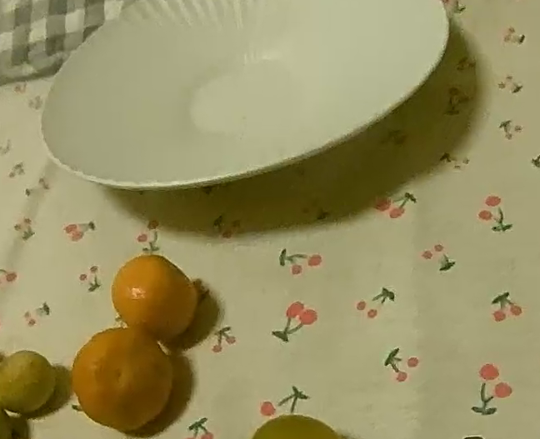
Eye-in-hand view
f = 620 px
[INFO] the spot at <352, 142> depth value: 29 cm.
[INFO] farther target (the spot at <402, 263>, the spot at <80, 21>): The spot at <80, 21>.
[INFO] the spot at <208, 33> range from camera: 37 cm.
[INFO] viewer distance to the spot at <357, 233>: 25 cm.
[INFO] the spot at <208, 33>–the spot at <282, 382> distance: 24 cm.
